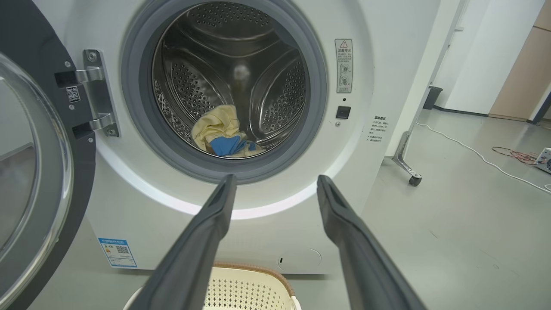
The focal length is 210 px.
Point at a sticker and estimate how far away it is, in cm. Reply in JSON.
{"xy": [343, 43], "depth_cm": 30.2}
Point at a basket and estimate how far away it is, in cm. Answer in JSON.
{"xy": [247, 286], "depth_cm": 44.5}
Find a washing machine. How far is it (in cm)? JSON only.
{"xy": [119, 68], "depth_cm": 30.2}
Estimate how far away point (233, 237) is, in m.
0.460
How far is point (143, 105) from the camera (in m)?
0.331
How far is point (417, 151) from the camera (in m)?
1.495
